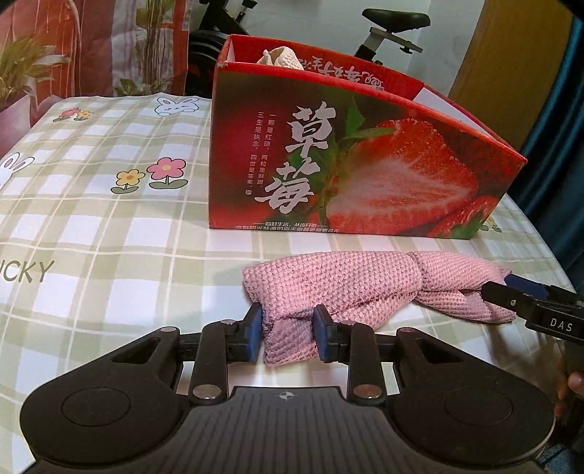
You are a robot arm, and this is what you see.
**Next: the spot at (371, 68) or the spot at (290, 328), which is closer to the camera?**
the spot at (290, 328)

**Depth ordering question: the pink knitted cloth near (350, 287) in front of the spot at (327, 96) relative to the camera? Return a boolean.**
false

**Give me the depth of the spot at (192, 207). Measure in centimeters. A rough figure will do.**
23 centimetres

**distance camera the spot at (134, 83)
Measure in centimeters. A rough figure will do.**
58 centimetres

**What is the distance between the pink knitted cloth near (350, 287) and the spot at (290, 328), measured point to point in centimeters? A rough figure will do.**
5 centimetres

